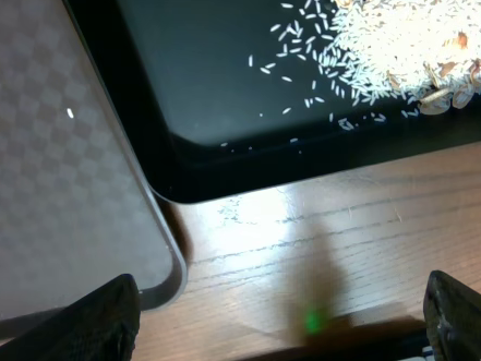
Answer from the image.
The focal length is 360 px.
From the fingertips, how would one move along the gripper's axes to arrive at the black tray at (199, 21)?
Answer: 4.8 cm left, 6.6 cm up and 16.5 cm forward, gripper frame.
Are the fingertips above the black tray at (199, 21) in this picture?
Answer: No.
